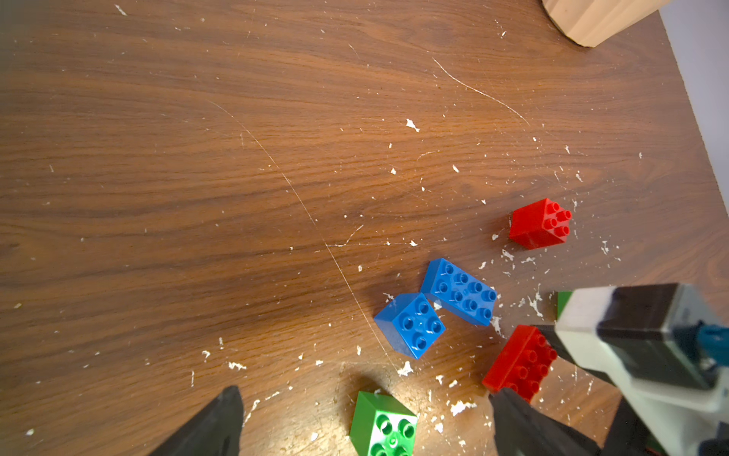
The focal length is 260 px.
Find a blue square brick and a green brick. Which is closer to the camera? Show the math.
Blue square brick: pixel (408, 322), depth ≈ 18.0 cm
Green brick: pixel (383, 423), depth ≈ 15.9 cm
Depths: 15.9 < 18.0
Closer to the camera: green brick
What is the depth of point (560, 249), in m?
0.303
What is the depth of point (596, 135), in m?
0.368
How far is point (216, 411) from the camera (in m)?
0.079
